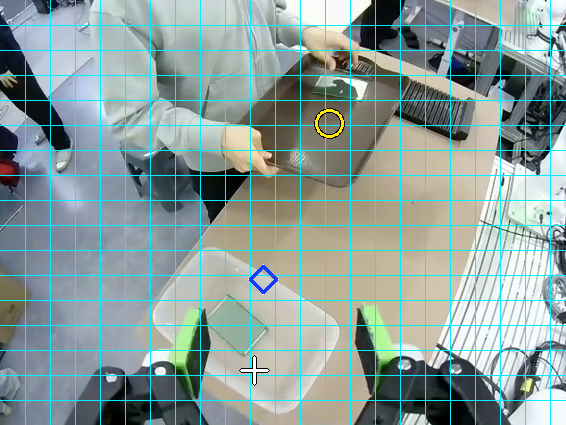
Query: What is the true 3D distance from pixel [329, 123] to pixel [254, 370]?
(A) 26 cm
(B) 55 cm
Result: (B) 55 cm
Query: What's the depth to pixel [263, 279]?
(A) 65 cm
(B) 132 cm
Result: (A) 65 cm
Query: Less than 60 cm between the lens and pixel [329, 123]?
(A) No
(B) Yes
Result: (A) No
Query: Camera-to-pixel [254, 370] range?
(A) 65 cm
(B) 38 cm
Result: (A) 65 cm
